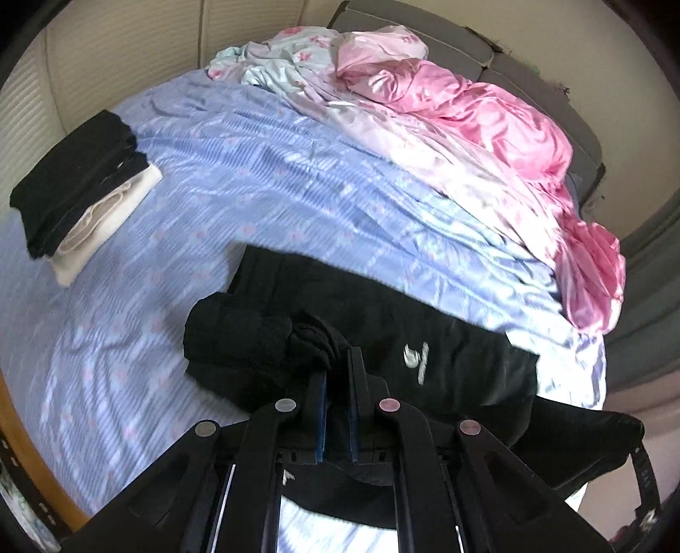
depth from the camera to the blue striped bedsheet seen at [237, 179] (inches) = 14.7
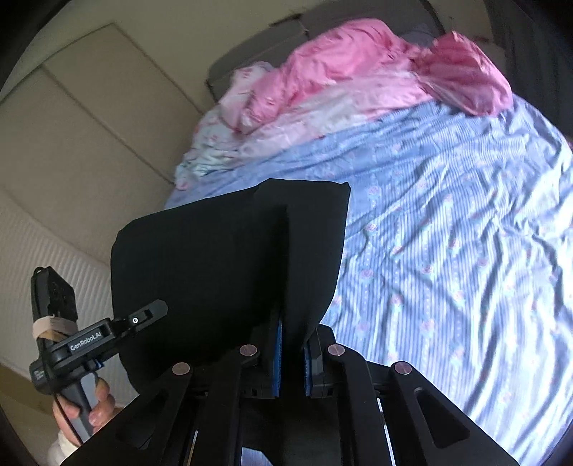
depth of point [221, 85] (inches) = 52.1
